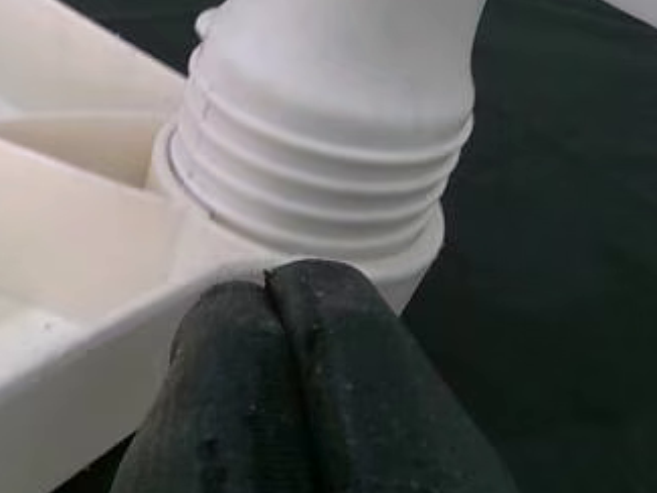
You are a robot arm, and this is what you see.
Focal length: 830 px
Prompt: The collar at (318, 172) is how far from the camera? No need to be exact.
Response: 6 inches.

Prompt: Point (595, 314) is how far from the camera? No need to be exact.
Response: 11 inches.

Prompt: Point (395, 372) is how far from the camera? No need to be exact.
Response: 3 inches.

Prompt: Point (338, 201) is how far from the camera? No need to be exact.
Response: 6 inches.

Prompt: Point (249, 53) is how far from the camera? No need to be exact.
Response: 6 inches.

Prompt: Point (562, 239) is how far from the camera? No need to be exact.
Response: 12 inches.

